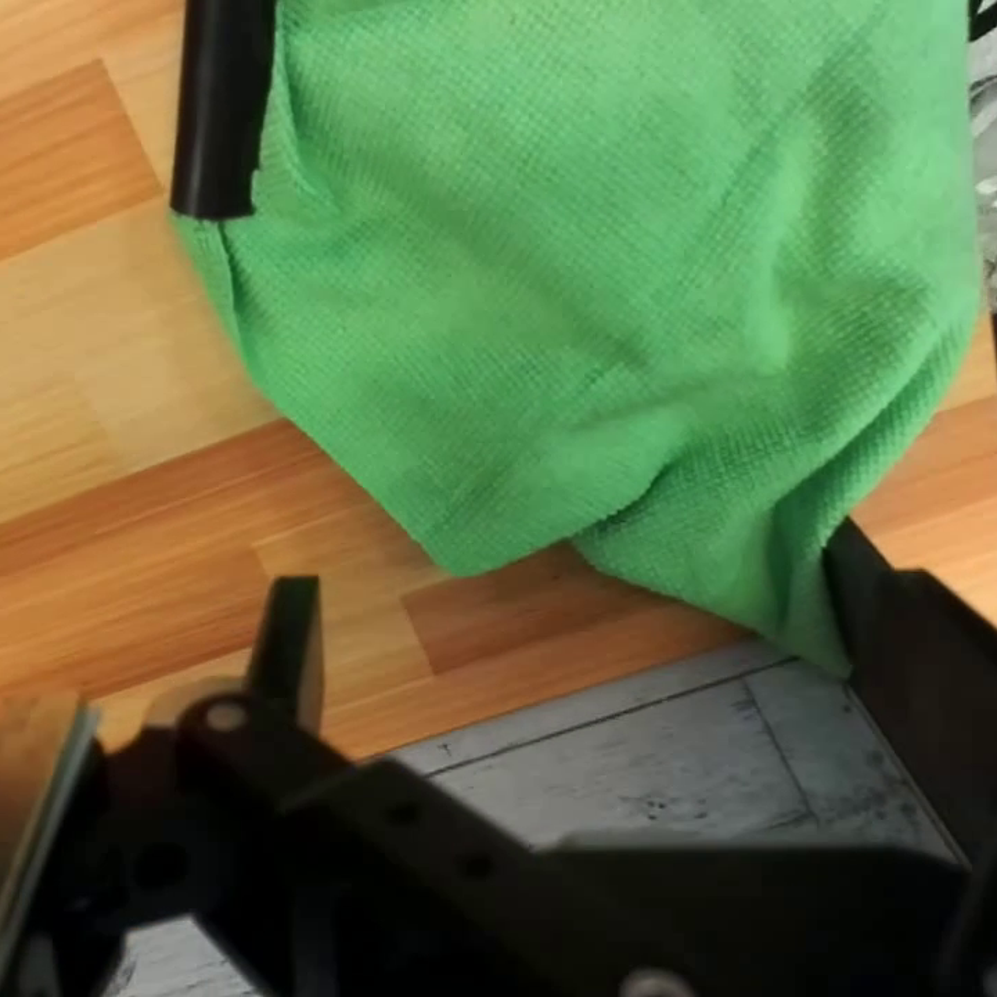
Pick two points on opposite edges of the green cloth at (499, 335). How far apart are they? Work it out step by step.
Real size ~ 15.6 cm
Endpoints: (231, 335), (968, 335)
Size in pixels = 968 - 231 = 737 px
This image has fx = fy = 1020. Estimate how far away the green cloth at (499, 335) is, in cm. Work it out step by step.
Depth = focal length * real size / size in pixels = 1020 * 15.6 / 737 = 21.6 cm
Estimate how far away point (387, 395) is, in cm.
22.9
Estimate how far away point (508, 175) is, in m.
0.202
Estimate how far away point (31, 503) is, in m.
0.264
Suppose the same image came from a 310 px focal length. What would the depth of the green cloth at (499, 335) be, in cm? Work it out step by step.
Depth = focal length * real size / size in pixels = 310 * 15.6 / 737 = 6.6 cm
